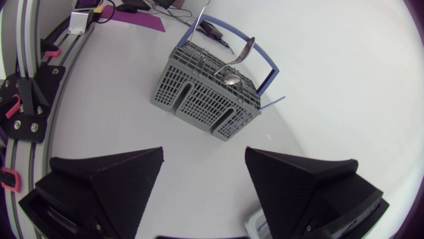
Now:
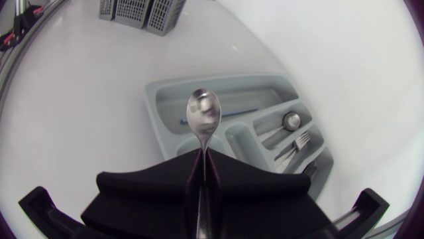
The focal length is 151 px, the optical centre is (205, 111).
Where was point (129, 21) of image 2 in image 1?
[194, 121]
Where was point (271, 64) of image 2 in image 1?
[290, 145]
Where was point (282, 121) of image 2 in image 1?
hidden
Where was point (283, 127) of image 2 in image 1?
hidden
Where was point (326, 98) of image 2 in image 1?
hidden
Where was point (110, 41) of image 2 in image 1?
[186, 156]
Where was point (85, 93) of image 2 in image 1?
[193, 232]
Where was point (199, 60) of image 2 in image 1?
hidden
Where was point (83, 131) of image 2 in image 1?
out of view
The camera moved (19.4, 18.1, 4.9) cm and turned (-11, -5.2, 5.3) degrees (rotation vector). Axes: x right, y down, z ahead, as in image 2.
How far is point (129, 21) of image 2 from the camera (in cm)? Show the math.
In image 1: (194, 121)
Lens distortion: too large to triangulate
Estimated depth ≈ 29.0 cm
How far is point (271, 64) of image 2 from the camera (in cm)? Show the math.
In image 1: (290, 145)
Lens distortion: too large to triangulate
Estimated depth ≈ 52.5 cm
